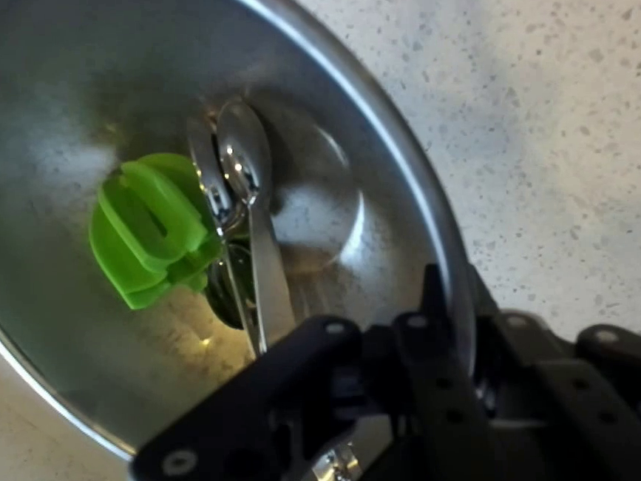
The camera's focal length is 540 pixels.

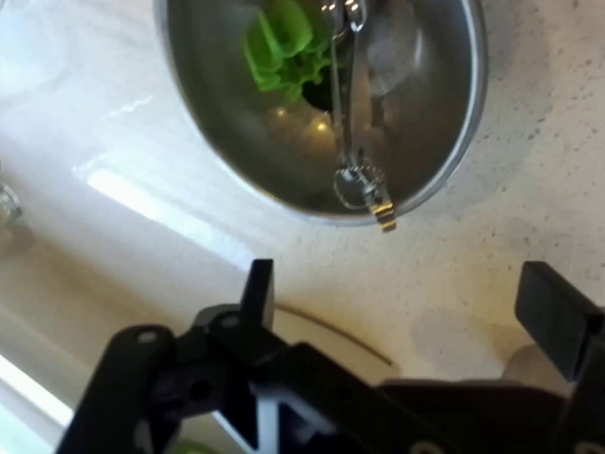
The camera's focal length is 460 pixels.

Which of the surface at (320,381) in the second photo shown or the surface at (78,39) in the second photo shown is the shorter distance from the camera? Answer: the surface at (320,381) in the second photo shown
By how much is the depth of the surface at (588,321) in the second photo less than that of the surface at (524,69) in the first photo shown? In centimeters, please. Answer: 9.4 cm
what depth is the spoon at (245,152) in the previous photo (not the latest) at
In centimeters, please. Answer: 17.9 cm
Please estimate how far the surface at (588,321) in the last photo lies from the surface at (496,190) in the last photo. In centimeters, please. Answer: 20.0 cm
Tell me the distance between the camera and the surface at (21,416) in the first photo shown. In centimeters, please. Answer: 59.8 cm
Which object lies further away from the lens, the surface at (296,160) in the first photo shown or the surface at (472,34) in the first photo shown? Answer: the surface at (472,34) in the first photo shown
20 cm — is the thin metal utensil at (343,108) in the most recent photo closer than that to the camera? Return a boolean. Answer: false
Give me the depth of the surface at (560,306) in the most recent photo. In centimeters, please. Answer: 13.3 cm
